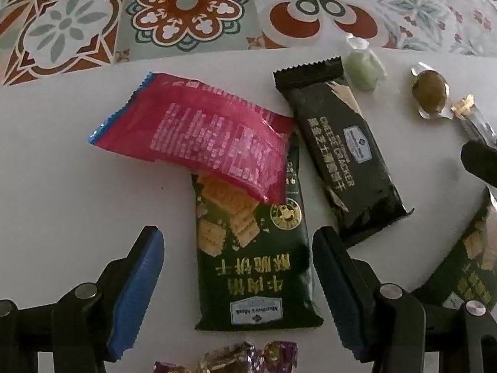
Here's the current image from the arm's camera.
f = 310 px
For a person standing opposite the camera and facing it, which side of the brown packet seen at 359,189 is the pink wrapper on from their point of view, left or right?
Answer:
Right.
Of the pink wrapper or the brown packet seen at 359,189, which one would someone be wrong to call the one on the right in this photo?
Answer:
The pink wrapper.
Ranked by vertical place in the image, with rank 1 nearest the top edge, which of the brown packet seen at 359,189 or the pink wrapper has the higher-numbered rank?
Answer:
The brown packet.
